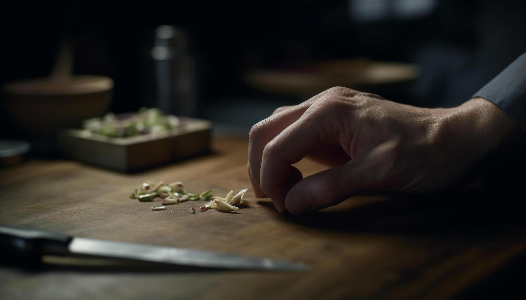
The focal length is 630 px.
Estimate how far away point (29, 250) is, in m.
0.41
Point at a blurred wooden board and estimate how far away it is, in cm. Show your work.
Pixel: (331, 76)
Opposite edges: (246, 81), (418, 70)
Span in the image = sqrt((418 - 246)^2 + (81 - 70)^2) = 172 px
Physical span: about 29.8 cm
Depth = focal length * physical span / span in the image = 630 * 29.8 / 172 = 109.2 cm
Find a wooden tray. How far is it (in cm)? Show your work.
Pixel: (137, 147)
Opposite edges: (62, 151), (210, 142)
Span in the image = sqrt((210 - 62)^2 + (151 - 142)^2) = 148 px
Physical span: about 14.5 cm
Depth = focal length * physical span / span in the image = 630 * 14.5 / 148 = 61.7 cm
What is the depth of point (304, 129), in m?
0.46
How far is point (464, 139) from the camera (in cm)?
47.6
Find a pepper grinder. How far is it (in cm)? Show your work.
Pixel: (174, 71)
Opposite edges: (167, 25), (180, 114)
Span in the image = sqrt((180 - 167)^2 + (114 - 25)^2) = 90 px
Physical span: about 11.0 cm
Depth = focal length * physical span / span in the image = 630 * 11.0 / 90 = 77.0 cm
